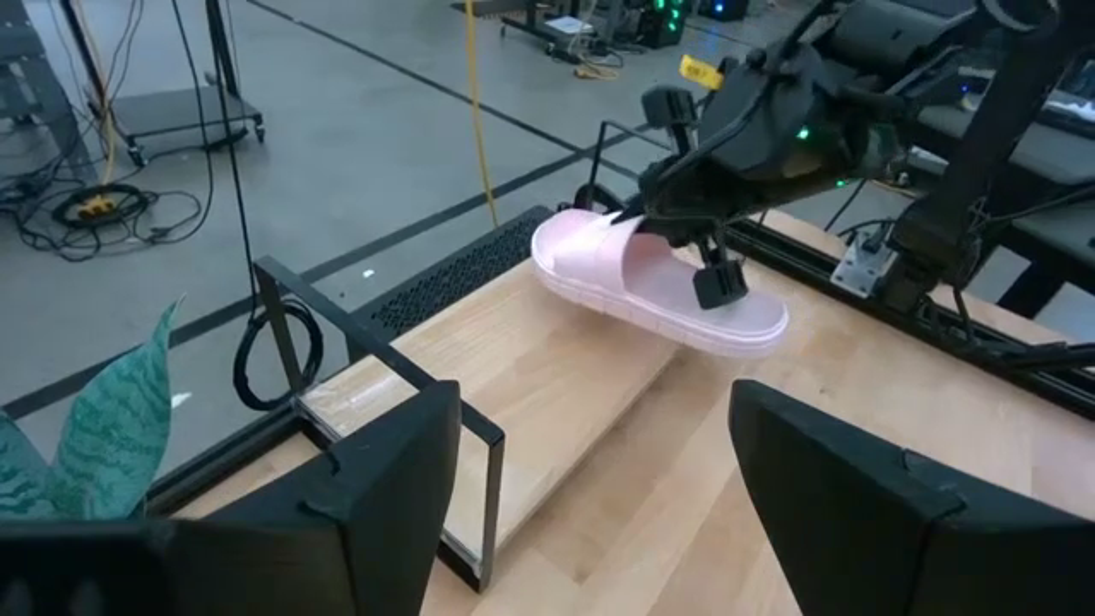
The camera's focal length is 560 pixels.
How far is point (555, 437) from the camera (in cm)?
43.9
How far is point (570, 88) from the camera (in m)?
3.72
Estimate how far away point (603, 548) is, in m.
0.42
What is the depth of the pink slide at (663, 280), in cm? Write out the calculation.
Real size ~ 23.9 cm
Opposite edges: (536, 233), (786, 327)
Apparent size = sqrt((786 - 536)**2 + (327 - 233)**2) = 267 px
Depth = focal length * real size / apparent size = 560 * 23.9 / 267 = 50.1 cm
